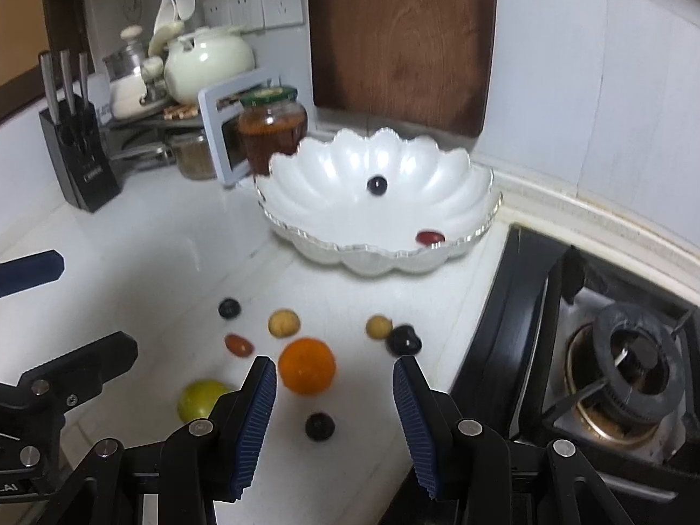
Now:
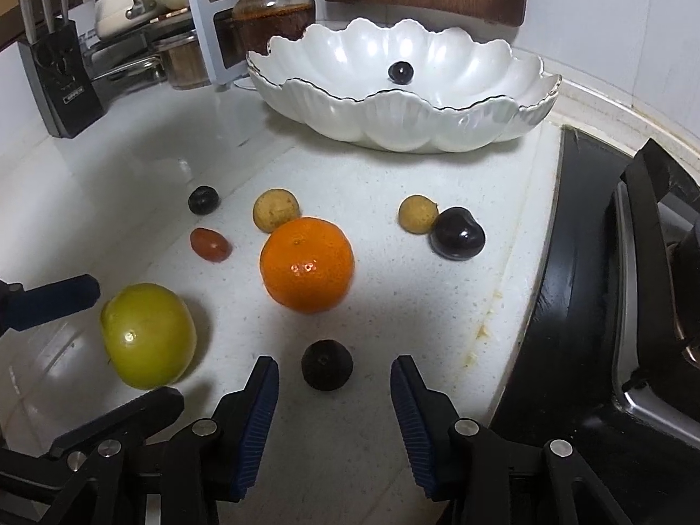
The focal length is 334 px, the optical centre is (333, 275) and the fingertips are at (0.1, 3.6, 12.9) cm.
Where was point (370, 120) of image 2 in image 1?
[347, 258]
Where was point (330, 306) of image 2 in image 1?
[322, 391]
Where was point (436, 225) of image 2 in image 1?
[390, 335]
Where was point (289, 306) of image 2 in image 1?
[295, 391]
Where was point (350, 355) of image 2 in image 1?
[334, 422]
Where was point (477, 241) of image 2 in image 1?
[416, 348]
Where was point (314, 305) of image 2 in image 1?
[311, 390]
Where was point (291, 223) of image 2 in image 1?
[297, 342]
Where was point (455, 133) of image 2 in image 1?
[410, 262]
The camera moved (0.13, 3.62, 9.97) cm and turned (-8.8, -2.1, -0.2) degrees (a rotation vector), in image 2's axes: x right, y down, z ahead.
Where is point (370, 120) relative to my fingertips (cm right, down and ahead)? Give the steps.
In image 1: (347, 258)
Lens distortion: too large to triangulate
Depth ≈ 18.6 cm
Right of the camera ≈ 2.2 cm
Down from the camera ≈ -9.3 cm
From the fingertips = (right, down, depth) - fingertips = (2.2, -9.3, 18.6) - (0.1, 3.6, 12.9) = (2.1, -12.9, 5.7) cm
Would the fingertips close on that exact spot? no
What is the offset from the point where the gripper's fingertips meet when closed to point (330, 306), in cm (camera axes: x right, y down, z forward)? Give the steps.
In image 1: (322, 391)
Lens distortion: too large to triangulate
Depth ≈ 15.3 cm
Right of the camera = (x - centre x) * depth / focal length = (330 - 333) * 15.3 / 334 = -0.1 cm
Down from the camera = (y - centre y) * depth / focal length = (306 - 275) * 15.3 / 334 = 1.4 cm
From the fingertips = (right, down, depth) - fingertips = (-0.1, 1.4, 15.3) - (0.1, 3.6, 12.9) = (-0.2, -2.2, 2.4) cm
Would the fingertips close on that exact spot? no
